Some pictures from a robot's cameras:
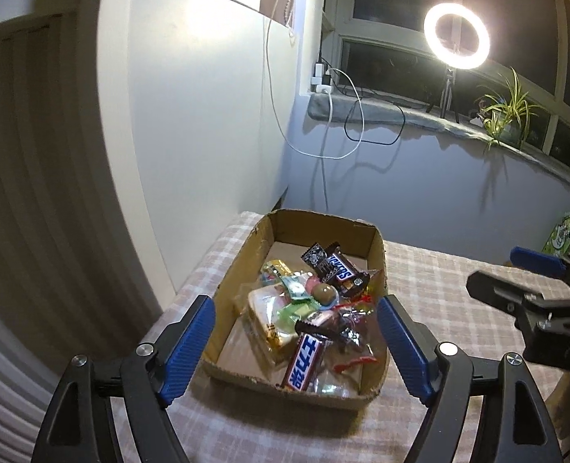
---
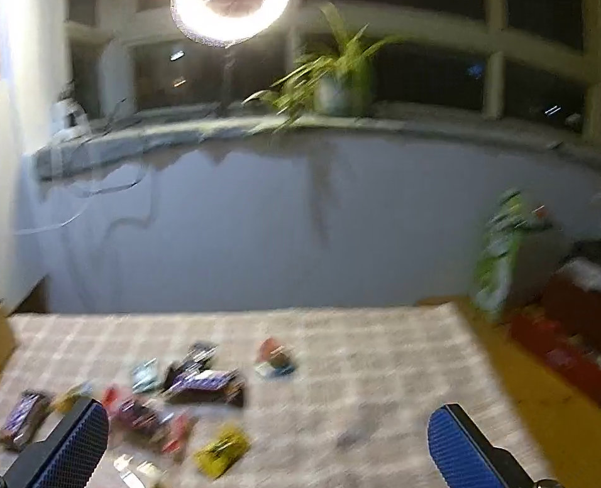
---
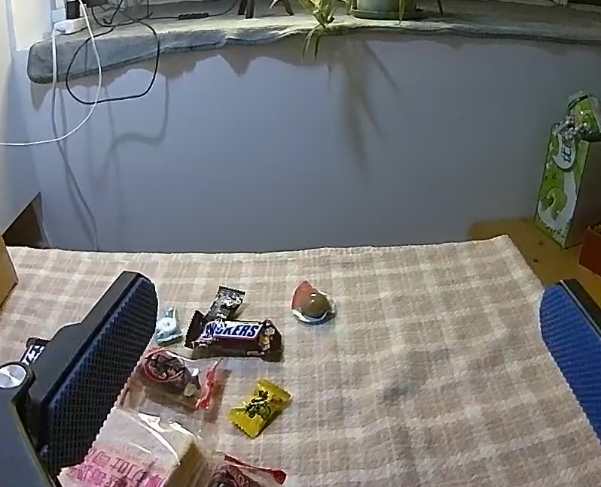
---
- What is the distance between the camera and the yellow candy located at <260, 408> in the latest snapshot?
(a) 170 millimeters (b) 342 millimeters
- (b)
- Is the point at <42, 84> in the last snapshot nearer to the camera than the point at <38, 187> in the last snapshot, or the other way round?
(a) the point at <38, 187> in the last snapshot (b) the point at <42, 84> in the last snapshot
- (b)
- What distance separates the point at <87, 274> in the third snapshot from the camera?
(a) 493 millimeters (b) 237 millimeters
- (a)
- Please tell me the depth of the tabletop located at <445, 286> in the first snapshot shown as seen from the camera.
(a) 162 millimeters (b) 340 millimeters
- (b)
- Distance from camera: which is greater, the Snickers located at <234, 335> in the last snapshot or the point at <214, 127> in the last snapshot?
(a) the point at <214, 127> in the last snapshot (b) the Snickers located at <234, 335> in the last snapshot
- (a)
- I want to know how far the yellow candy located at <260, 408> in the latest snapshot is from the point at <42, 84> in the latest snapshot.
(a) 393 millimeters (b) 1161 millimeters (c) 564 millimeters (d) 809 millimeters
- (d)
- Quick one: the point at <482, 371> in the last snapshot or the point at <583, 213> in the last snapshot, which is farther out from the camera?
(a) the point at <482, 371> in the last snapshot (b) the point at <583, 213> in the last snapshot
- (b)
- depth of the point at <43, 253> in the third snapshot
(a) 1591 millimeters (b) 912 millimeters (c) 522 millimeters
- (c)
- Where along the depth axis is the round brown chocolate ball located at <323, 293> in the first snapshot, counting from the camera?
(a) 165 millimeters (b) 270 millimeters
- (b)
